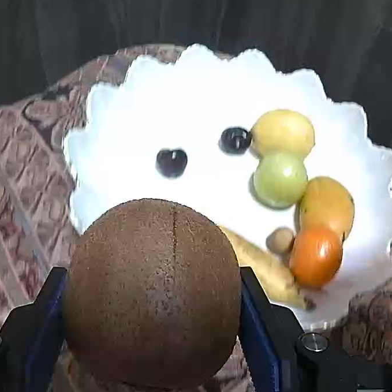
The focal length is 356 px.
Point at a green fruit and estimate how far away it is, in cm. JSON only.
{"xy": [279, 180], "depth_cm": 27.9}
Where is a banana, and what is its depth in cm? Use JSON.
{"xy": [262, 262], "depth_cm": 24.1}
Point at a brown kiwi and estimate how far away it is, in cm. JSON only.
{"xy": [151, 294], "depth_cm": 8.6}
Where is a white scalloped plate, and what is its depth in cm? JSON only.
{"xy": [131, 114], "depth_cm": 32.0}
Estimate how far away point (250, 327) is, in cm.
9.0
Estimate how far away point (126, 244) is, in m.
0.094
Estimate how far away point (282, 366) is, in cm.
6.9
